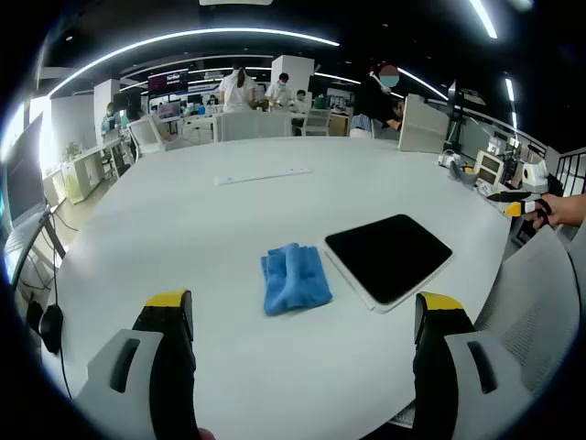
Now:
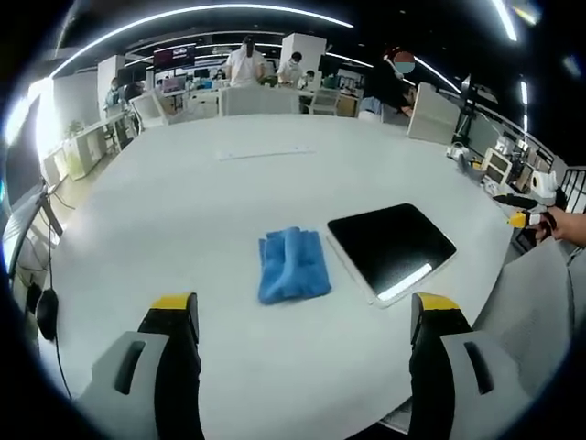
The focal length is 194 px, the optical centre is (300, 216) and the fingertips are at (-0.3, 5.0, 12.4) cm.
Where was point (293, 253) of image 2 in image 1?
[294, 267]
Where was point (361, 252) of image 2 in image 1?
[359, 263]
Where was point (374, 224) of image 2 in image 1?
[370, 235]
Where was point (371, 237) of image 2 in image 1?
[368, 248]
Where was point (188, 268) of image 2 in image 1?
[190, 283]
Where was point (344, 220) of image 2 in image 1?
[341, 234]
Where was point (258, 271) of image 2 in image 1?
[262, 286]
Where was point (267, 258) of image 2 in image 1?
[270, 273]
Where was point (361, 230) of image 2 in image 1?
[358, 242]
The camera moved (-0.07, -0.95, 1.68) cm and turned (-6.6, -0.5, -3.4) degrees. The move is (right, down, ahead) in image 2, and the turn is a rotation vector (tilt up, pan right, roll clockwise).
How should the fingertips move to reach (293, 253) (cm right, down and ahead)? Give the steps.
In image 1: (294, 267)
Lens distortion: too large to triangulate
Depth ≈ 25.0 cm
Right of the camera = (x - centre x) * depth / focal length = (293 - 300) * 25.0 / 194 = -0.9 cm
Down from the camera = (y - centre y) * depth / focal length = (253 - 216) * 25.0 / 194 = 4.8 cm
Offset = (right, down, depth) - fingertips = (-0.9, 4.8, 25.0) - (-0.3, 5.0, 12.4) = (-0.6, -0.2, 12.6) cm
Is that point where the fingertips would close? no
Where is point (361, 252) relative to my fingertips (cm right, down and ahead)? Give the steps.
In image 1: (359, 263)
Lens distortion: small
Without the rotation = (359, 263) rotated by (6.6, 0.5, 3.4) degrees = (357, 243)
Disparity in y = 243 - 252 = -9 px, too small to triangulate
Depth ≈ 28.6 cm
Right of the camera ≈ 9.4 cm
Down from the camera ≈ 5.6 cm
Offset = (right, down, depth) - fingertips = (9.4, 5.6, 28.6) - (-0.3, 5.0, 12.4) = (9.7, 0.6, 16.2) cm
Is that point where the fingertips would close? no
